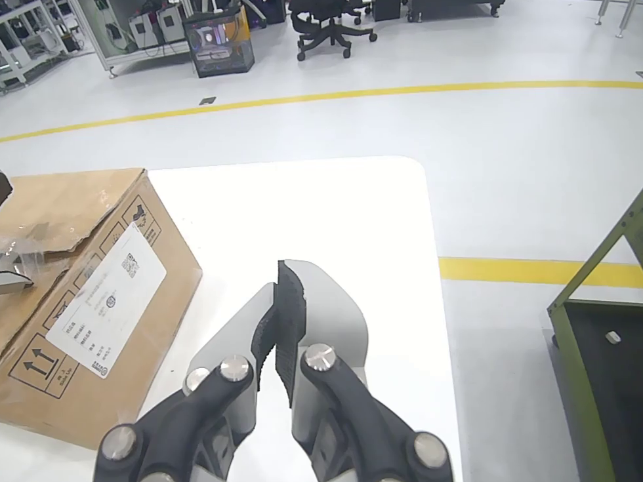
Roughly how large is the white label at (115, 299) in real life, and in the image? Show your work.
Actual span ≈ 12.6 cm
Endpoints: (74, 358), (151, 248)
Span in pixels = √((151 - 74)² + (358 - 248)²) = 134 px
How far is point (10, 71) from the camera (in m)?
3.791
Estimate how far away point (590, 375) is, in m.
0.658
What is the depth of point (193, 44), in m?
2.502
